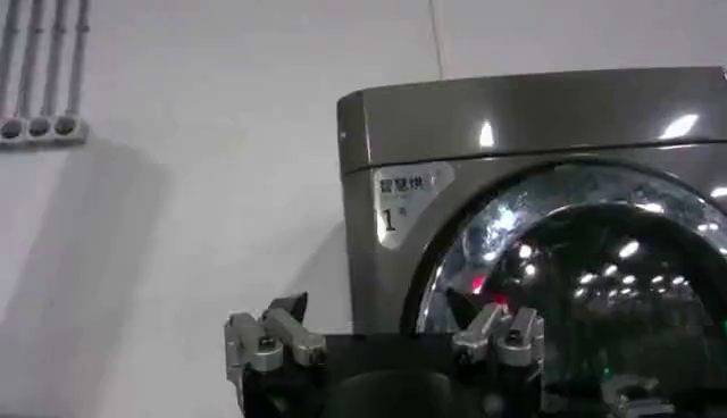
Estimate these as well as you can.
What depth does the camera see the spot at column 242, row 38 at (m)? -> 1.73 m
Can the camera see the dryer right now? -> yes
